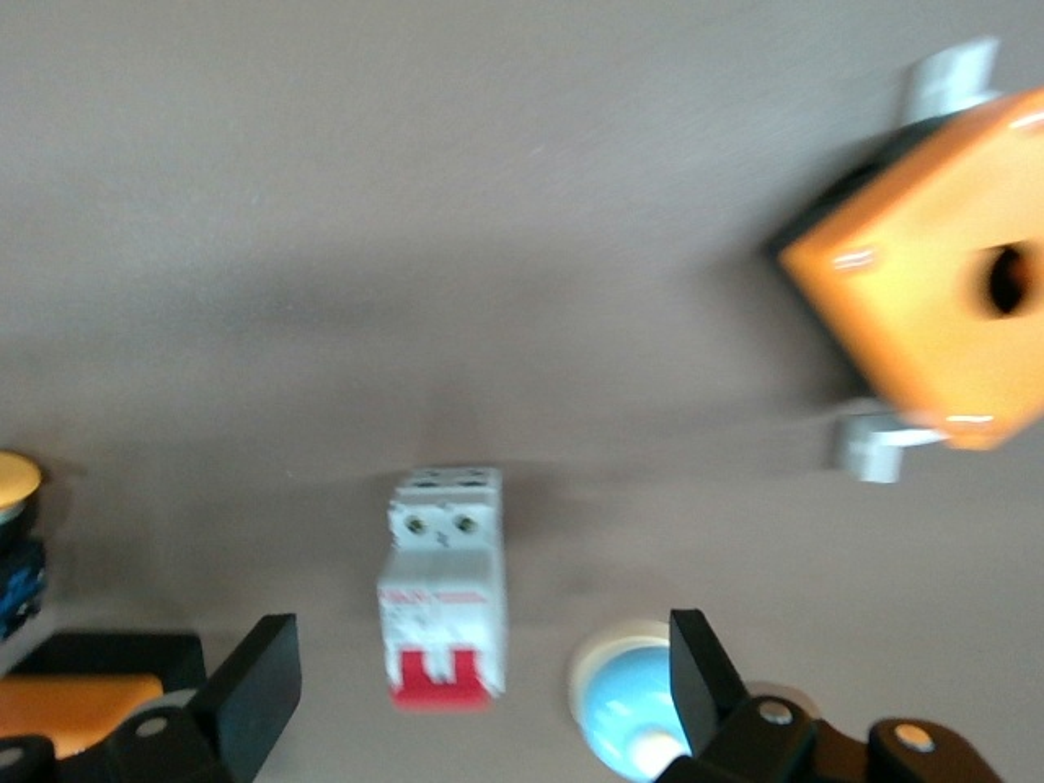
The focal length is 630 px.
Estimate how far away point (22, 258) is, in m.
0.256
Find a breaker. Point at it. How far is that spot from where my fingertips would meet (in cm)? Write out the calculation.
Where the fingertips would meet: pixel (484, 623), depth: about 16.4 cm
Breaker: pixel (442, 584), depth: about 21.5 cm
Forward = object depth - fingertip depth = 21.5 - 16.4 = 5.1 cm
Right of the fingertips: about -1.8 cm
Down from the fingertips: about 0.5 cm
Distance = sqrt(forward^2 + right^2 + down^2) = sqrt(5.1^2 + (-1.8)^2 + 0.5^2) = 5.4 cm
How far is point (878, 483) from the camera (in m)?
0.268
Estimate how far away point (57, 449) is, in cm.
27.9
